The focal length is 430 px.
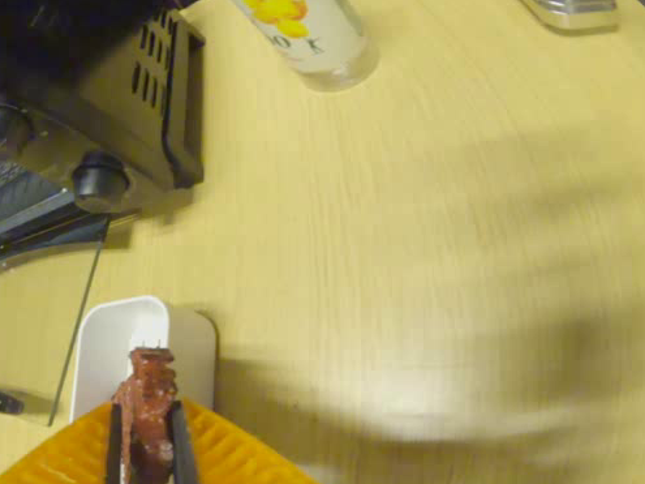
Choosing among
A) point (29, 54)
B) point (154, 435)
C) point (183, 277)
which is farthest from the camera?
point (183, 277)

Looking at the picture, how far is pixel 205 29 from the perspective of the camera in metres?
0.373

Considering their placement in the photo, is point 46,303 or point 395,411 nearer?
point 395,411

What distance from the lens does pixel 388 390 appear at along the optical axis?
182mm

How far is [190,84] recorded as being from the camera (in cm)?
33.9

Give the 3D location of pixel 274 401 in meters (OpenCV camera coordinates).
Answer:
(-0.019, 0.090, 0.200)

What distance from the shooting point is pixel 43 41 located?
173 mm

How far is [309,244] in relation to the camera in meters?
0.231

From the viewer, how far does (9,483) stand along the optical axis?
0.207 feet

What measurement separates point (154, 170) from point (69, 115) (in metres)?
0.067

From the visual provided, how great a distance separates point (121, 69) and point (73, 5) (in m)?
0.066

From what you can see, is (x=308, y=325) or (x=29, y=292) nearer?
(x=308, y=325)

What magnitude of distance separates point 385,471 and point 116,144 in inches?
9.33

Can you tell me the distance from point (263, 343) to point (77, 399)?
11.2cm

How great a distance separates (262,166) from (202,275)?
3.49 inches

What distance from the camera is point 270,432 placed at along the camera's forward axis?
0.630 feet

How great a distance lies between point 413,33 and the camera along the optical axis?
25.7 cm

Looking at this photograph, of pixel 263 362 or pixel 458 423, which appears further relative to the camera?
pixel 263 362

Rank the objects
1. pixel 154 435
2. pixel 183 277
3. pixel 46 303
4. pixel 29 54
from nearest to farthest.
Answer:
pixel 154 435 → pixel 29 54 → pixel 183 277 → pixel 46 303

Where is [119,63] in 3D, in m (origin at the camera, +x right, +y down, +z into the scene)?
(-0.122, -0.136, 0.229)

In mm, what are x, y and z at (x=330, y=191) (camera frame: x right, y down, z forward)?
(5, -32, 239)

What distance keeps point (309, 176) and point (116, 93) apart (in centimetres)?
13.1

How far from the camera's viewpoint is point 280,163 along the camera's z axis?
0.859 ft
